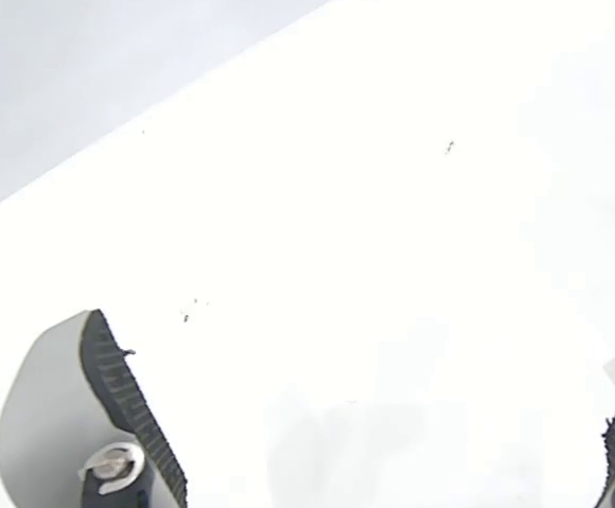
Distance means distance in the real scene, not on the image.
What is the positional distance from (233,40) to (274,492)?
1.328 metres

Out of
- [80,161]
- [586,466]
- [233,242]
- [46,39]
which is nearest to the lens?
[586,466]

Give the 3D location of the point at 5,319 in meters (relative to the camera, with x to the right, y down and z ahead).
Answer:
(-0.158, 0.035, 0.283)

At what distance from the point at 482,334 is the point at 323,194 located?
119 mm

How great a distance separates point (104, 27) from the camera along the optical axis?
1.433 meters

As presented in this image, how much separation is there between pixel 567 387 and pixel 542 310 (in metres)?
0.041

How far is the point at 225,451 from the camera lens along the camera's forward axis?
23.1cm

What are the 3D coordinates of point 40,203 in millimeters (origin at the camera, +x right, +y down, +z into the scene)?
(-154, -28, 321)

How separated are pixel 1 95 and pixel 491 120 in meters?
1.354

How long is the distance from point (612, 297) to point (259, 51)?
0.881 ft

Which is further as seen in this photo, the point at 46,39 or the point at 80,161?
the point at 46,39

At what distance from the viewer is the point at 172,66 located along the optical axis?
1339mm

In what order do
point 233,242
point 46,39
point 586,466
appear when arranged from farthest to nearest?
point 46,39
point 233,242
point 586,466

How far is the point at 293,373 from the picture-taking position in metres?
0.245

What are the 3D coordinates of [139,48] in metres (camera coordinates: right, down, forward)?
(-0.406, -0.497, 1.380)

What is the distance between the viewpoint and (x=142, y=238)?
11.73 inches

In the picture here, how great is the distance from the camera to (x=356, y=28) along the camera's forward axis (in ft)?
1.188

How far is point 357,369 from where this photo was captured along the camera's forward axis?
24.1 centimetres

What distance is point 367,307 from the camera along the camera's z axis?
0.846ft

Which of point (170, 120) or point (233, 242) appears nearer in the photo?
point (233, 242)

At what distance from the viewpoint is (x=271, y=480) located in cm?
22.0

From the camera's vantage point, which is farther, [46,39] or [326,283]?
[46,39]

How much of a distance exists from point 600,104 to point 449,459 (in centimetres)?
23.8
